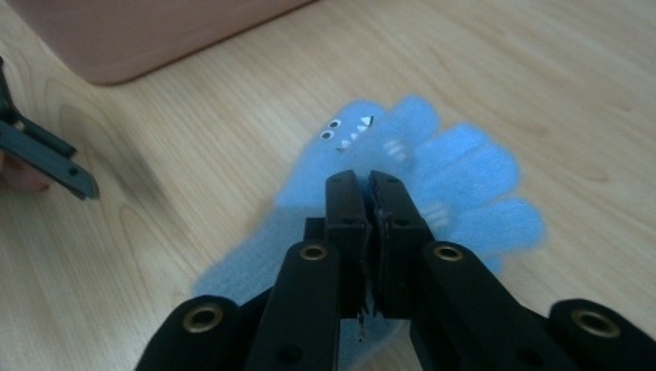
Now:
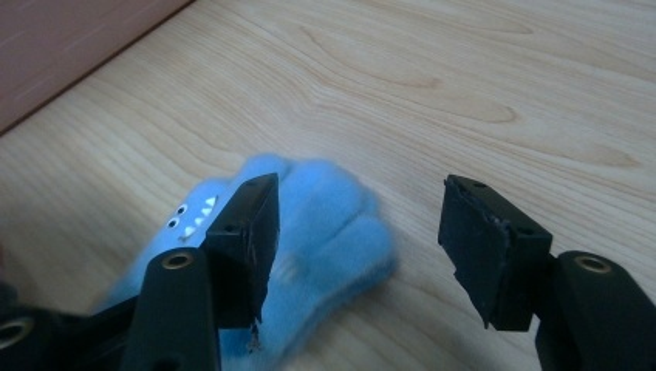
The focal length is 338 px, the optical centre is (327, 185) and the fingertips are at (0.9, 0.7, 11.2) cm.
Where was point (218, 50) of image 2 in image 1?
[355, 47]
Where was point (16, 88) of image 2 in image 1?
[184, 34]
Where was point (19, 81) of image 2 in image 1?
[189, 28]
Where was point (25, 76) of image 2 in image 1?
[195, 25]
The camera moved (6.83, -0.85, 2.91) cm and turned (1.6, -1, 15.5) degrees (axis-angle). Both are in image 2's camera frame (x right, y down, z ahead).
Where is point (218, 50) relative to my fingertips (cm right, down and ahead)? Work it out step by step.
Same point in image 1: (355, 47)
Lens distortion: small
With the camera's turn undone = (355, 47) rotated by (-1.6, 1, -15.5) degrees = (324, 54)
Parallax in x = 324 - 218 = 106 px
Pixels from centre = 324 - 327 = -3 px
Depth = (focal length × move right - pixels from centre × move ahead) / parallax = (338 × 6.83 - (-3) × 2.91) / 106 = (2308.54 - (-8.73)) / 106 = 2317.27 / 106 = 21.9 cm
Right of the camera = (x - centre x) × depth / focal length = (218 - 327) × 21.9 / 338 = -7.1 cm
Down from the camera = (y - centre y) × depth / focal length = (50 - 185) × 21.9 / 338 = -8.7 cm
Offset = (right, down, depth) - fingertips = (-7.1, -8.7, 21.9) - (0.9, 0.7, 11.2) = (-8.0, -9.4, 10.7) cm
Between the fingers? no
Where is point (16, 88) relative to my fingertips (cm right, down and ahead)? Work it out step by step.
Same point in image 1: (184, 34)
Lens distortion: small
With the camera's turn undone = (184, 34) rotated by (-1.6, 1, -15.5) degrees = (159, 88)
Parallax in x = 159 - 16 = 143 px
Pixels from centre = 159 - 327 = -168 px
Depth = (focal length × move right - pixels from centre × move ahead) / parallax = (338 × 6.83 - (-168) × 2.91) / 143 = (2308.54 - (-488.88)) / 143 = 2797.42 / 143 = 19.6 cm
Right of the camera ≈ -18.2 cm
Down from the camera ≈ -5.6 cm
Offset = (right, down, depth) - fingertips = (-18.2, -5.6, 19.6) - (0.9, 0.7, 11.2) = (-19.1, -6.3, 8.4) cm
Between the fingers? no
